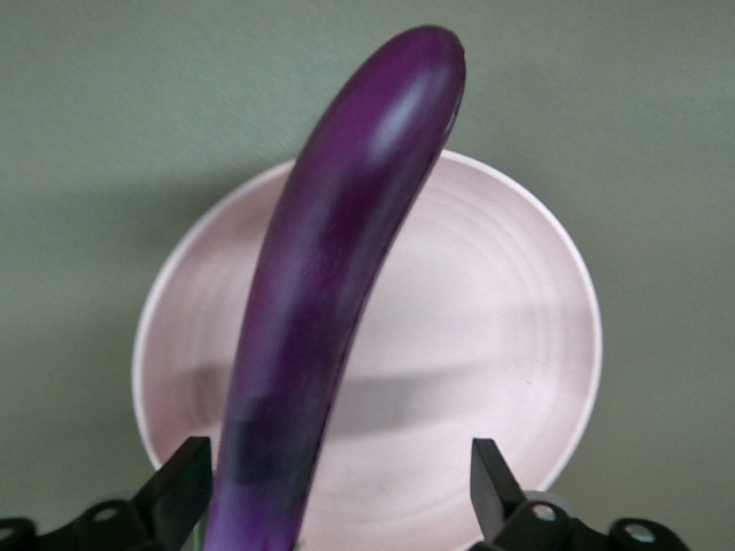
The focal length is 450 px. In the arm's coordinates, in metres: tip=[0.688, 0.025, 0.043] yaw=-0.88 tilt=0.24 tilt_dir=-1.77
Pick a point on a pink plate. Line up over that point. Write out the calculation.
Pink plate: at (505, 346)
Where the gripper would land: (335, 398)
Gap right in the image ≈ 0.078 m
Gap up in the image ≈ 0.020 m
Image right, in the arm's axes = (cos(yaw), sin(yaw)) = (cos(-0.88), sin(-0.88)) = (0.637, -0.771)
Image up, in the arm's axes = (-sin(yaw), cos(yaw)) = (0.771, 0.637)
Move = gap right · image right + gap up · image up = 0.078 · (0.637, -0.771) + 0.020 · (0.771, 0.637) = (0.065, -0.047) m
New position = tip + move = (0.688, 0.025) + (0.065, -0.047) = (0.753, -0.022) m
Length of the move = √(0.065² + (-0.047)²) = 0.080 m
Lined up already (within 0.02 m)? 0.080 ≥ 0.02, so no
